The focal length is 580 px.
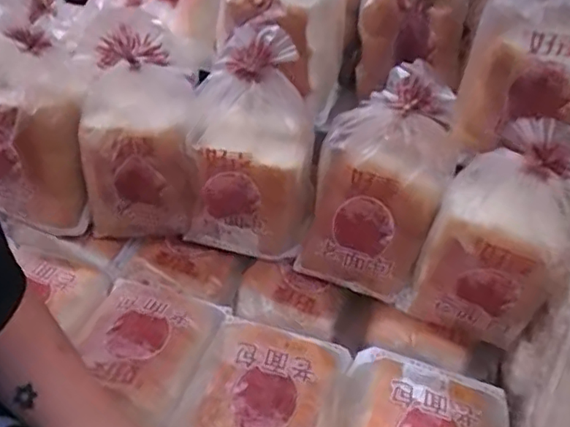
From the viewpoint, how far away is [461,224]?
57.5cm

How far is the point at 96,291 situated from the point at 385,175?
365 millimetres

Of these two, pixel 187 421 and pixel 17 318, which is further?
pixel 187 421

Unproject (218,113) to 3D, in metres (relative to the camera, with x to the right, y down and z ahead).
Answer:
(-0.076, -0.114, 0.667)

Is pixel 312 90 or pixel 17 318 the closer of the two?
pixel 17 318

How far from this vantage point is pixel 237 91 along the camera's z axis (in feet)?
2.105

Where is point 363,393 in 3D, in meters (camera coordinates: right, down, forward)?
(0.081, 0.184, 0.600)

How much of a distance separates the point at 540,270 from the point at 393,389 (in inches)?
7.32

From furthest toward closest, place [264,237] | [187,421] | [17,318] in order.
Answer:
[264,237] → [187,421] → [17,318]

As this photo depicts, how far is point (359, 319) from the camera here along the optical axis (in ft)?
2.291

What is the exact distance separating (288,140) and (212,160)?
0.085 meters

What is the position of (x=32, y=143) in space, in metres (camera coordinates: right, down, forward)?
(-0.291, -0.080, 0.672)

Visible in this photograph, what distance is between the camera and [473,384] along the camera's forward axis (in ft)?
2.040

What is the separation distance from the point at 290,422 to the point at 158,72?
418 millimetres

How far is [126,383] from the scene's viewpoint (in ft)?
1.788

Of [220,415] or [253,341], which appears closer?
[220,415]

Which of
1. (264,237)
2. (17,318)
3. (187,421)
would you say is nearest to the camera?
(17,318)

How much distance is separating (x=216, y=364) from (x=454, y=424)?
24.5cm

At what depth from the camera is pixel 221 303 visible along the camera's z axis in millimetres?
696

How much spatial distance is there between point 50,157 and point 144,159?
13.4cm

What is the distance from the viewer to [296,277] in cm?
71.8

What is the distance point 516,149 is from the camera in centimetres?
57.5

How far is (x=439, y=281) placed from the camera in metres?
0.628
